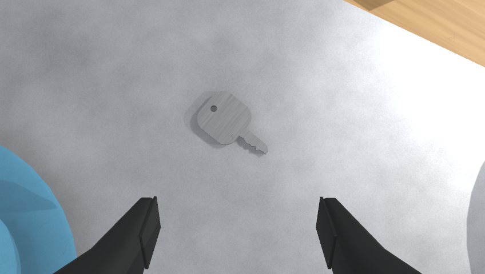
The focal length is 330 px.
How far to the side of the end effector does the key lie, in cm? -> left by 0.6
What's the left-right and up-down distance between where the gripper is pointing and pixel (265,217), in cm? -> right by 1.5; down by 4.8
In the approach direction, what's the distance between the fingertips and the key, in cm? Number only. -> 8.0
